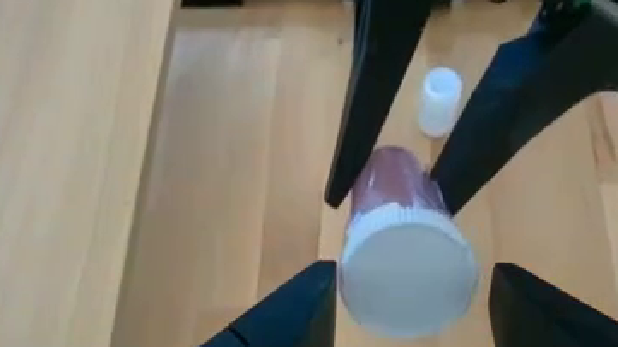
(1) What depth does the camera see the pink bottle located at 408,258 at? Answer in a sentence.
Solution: In camera coordinates, the pink bottle located at 408,258 has a depth of 10.5 centimeters.
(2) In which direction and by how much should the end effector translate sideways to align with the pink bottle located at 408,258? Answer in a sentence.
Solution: In the left-right direction, the pink bottle located at 408,258 is displaced from the claw by 0.2 centimeters left.
